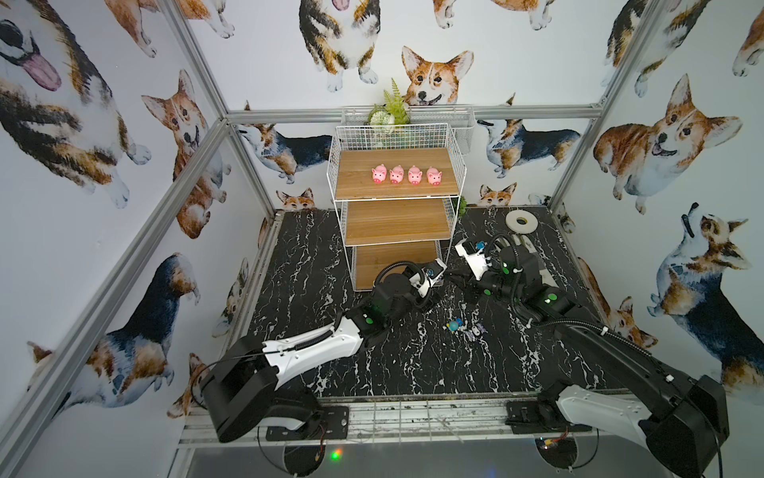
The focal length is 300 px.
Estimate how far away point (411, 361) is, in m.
0.854
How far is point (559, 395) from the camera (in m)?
0.656
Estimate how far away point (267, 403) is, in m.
0.437
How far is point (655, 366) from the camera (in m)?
0.444
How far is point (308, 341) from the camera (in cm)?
50.4
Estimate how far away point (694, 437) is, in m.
0.381
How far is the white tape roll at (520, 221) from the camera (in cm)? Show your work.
Edges: (504, 221), (536, 221)
True span ~ 12.7 cm
Span in pixels = 536 - 504 = 32 px
Depth = focal length * true span / span in pixels = 300 * 12.7 / 32 = 119.1 cm
